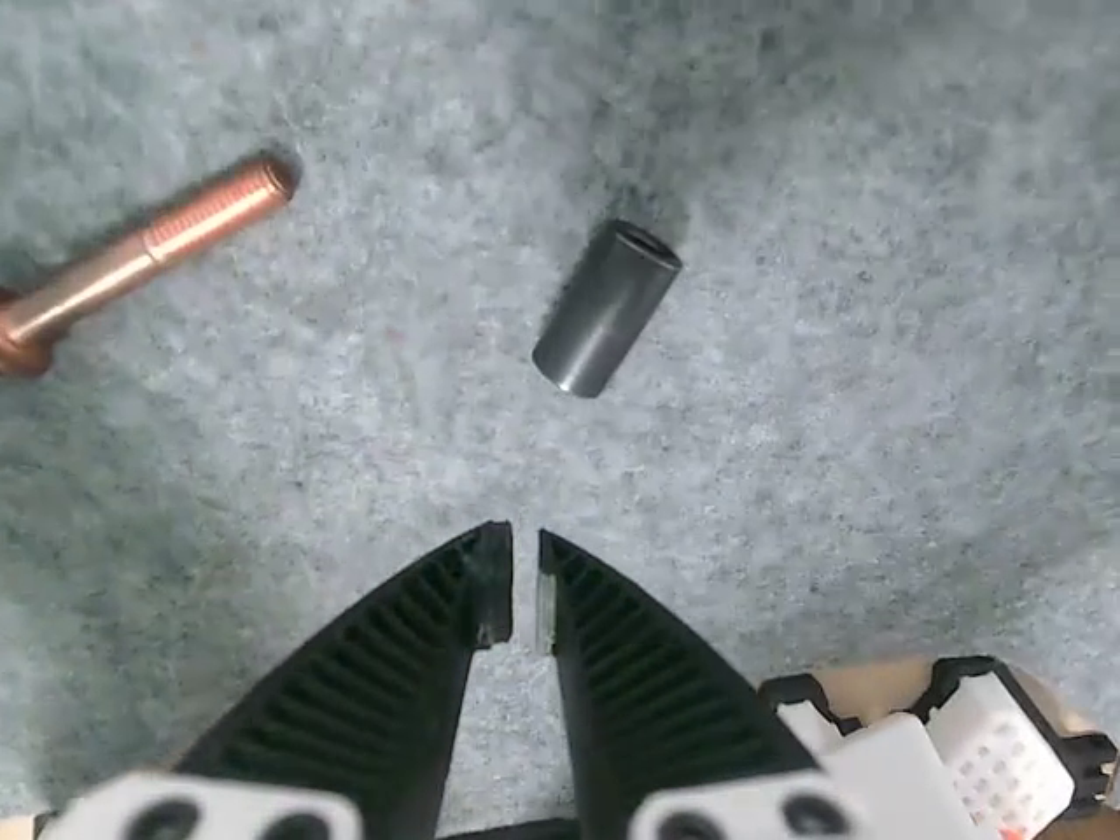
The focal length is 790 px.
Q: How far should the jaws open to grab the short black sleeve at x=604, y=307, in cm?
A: 1.8 cm
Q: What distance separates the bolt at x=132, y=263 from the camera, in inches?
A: 6.1 in
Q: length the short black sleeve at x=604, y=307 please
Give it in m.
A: 0.037 m
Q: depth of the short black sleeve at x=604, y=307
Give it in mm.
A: 160 mm
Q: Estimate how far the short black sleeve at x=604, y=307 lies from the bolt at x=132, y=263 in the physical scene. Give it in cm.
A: 9.4 cm
